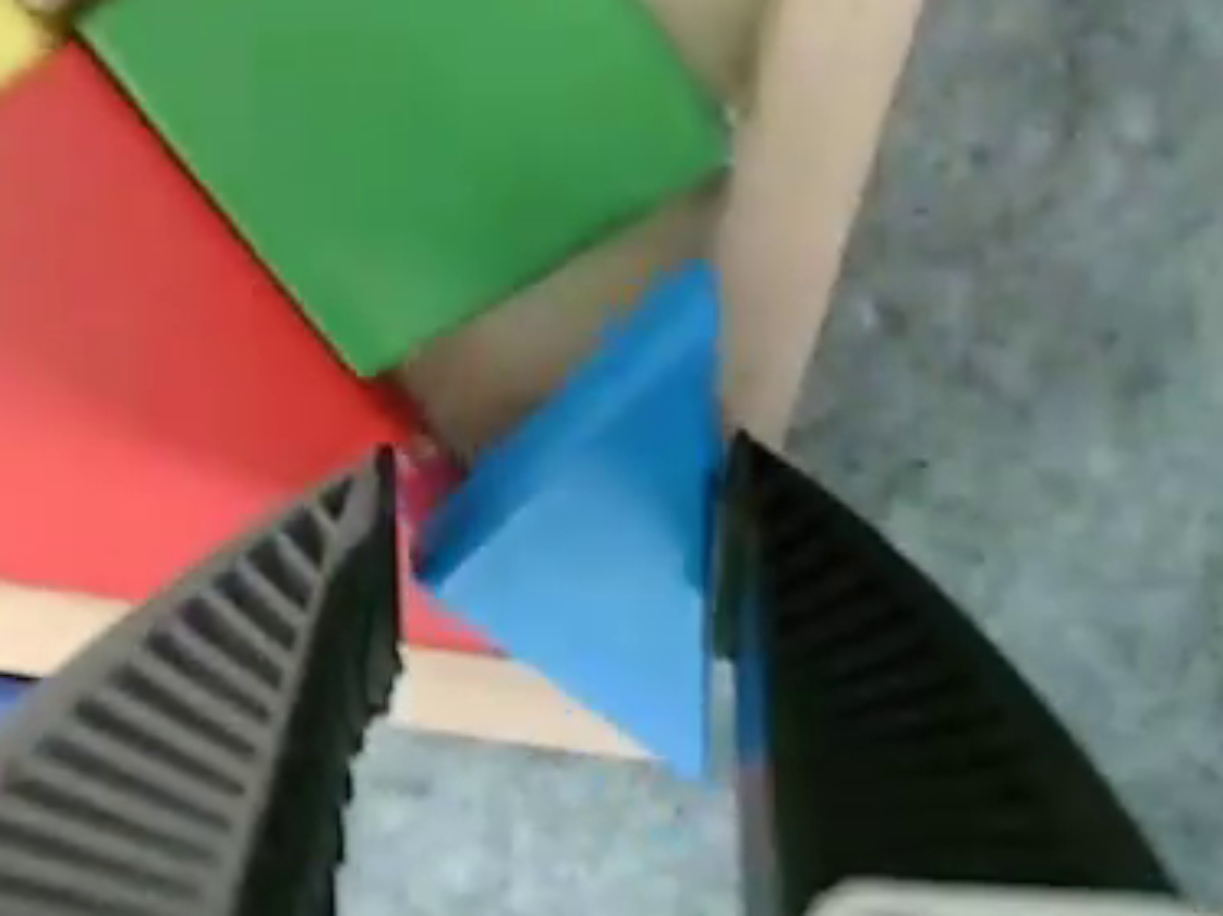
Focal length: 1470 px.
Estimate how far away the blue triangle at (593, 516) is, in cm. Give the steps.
Actual size ≈ 2.5 cm
Edge pixels: (434, 511), (715, 520)
Size in pixels = sqrt((715 - 434)^2 + (520 - 511)^2) = 281 px
Depth = focal length * actual size / size in pixels = 1470 * 2.5 / 281 = 13.1 cm
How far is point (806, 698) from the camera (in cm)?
9.6
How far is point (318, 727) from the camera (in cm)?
9.9
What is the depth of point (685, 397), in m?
0.12
